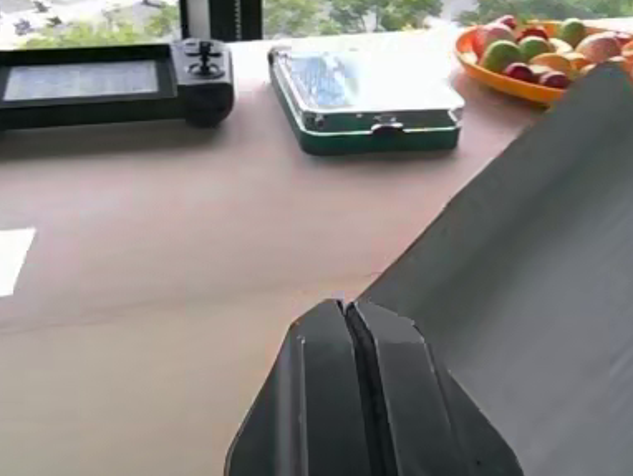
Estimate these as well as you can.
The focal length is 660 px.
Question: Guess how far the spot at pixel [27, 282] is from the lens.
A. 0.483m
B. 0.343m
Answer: B. 0.343m

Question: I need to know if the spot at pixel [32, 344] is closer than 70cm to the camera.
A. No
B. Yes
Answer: B. Yes

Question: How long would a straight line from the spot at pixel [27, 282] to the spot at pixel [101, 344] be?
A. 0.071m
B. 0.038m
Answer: A. 0.071m

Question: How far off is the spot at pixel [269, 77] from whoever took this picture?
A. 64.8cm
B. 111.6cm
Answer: A. 64.8cm

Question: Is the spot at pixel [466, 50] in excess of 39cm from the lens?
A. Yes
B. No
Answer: A. Yes

